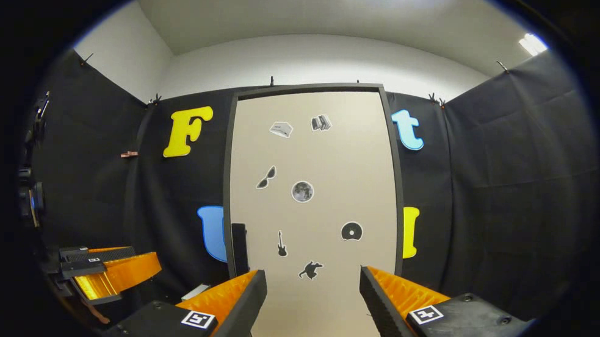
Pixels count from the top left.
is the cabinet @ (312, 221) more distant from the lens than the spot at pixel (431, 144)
no
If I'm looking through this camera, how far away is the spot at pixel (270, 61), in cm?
111.5
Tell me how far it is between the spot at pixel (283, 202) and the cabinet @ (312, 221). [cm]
7.2
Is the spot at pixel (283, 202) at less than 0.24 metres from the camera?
no
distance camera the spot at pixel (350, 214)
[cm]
36.4
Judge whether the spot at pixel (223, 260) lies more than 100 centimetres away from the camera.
no
